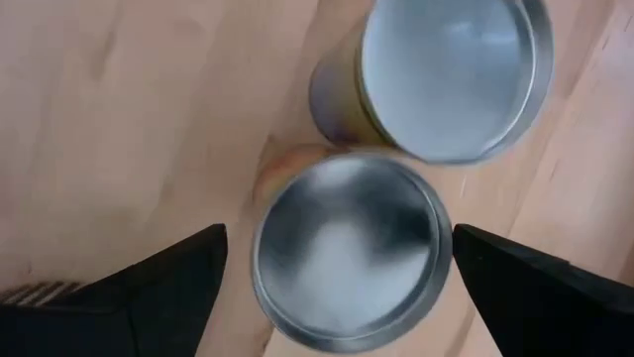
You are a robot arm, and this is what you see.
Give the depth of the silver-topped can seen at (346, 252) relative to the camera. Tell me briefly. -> I'd estimate 107 millimeters.
